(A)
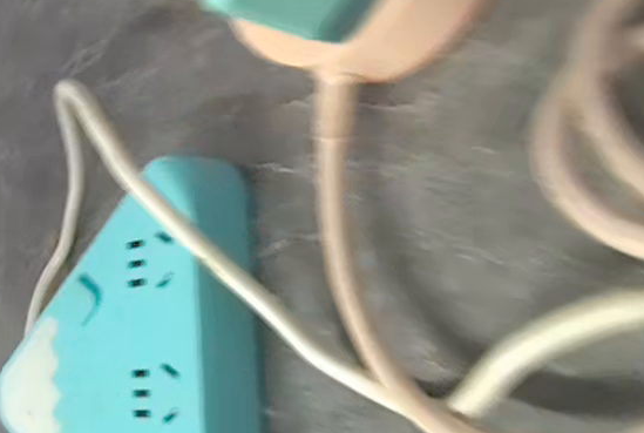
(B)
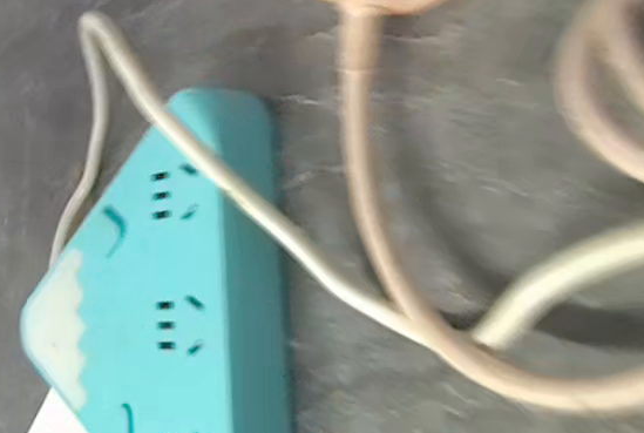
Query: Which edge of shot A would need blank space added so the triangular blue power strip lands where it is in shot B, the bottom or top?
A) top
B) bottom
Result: B
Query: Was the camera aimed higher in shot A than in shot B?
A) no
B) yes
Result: B
